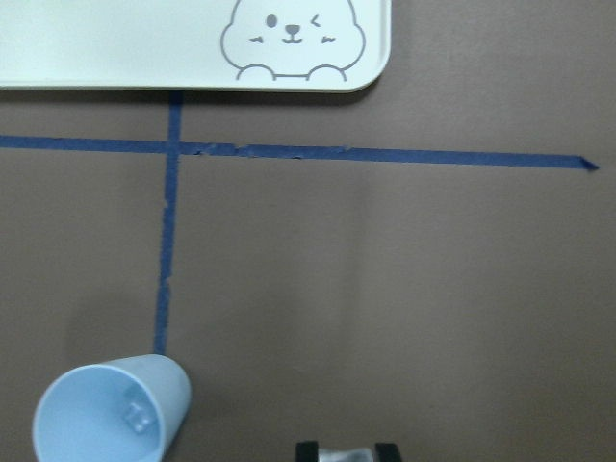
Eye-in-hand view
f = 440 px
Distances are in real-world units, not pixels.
line length the spot at pixel column 110, row 56 to the spot at pixel column 585, row 104 ... 0.364 metres
estimated depth of the spot at pixel column 63, row 285 ... 0.342 metres
viewer distance to the spot at pixel column 57, row 412 ... 0.271 metres
range to the spot at pixel column 577, row 229 ... 0.319 metres
depth to the spot at pixel column 585, row 104 ... 0.327 metres
camera-to-spot at pixel column 110, row 56 distance ... 0.352 metres
depth reading for the spot at pixel column 450, row 379 ... 0.316 metres
